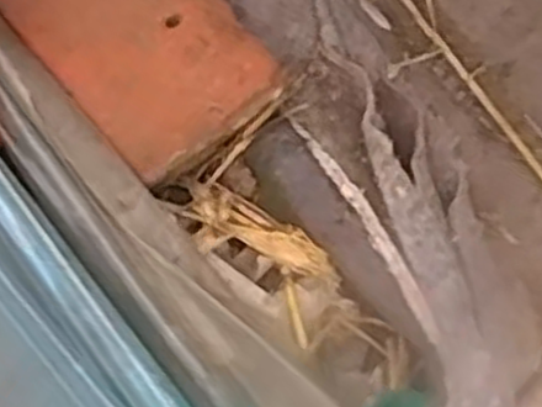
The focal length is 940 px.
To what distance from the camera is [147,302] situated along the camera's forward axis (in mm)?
481

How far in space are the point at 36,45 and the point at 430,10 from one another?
25.1 cm

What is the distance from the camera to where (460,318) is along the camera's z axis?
19.98 inches

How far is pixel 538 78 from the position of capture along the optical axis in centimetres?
61.1

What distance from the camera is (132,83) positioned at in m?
0.522

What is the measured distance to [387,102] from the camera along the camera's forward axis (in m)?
0.573

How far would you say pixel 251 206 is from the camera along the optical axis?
21.73 inches

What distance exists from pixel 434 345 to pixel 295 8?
9.15 inches

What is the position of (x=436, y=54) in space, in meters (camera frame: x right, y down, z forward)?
(0.103, -0.094, 0.607)

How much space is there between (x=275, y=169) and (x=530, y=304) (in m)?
0.164

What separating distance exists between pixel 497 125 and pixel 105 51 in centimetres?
24.6

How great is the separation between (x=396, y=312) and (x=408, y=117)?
5.01 inches

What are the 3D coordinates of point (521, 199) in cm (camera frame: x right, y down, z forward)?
(14.7, -0.4, 58.7)

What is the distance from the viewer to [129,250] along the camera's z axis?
19.18 inches

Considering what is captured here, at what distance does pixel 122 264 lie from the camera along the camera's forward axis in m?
0.484

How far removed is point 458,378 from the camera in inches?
19.57

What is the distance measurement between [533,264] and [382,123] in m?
0.120

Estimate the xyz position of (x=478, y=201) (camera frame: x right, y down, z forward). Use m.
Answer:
(0.120, -0.002, 0.579)
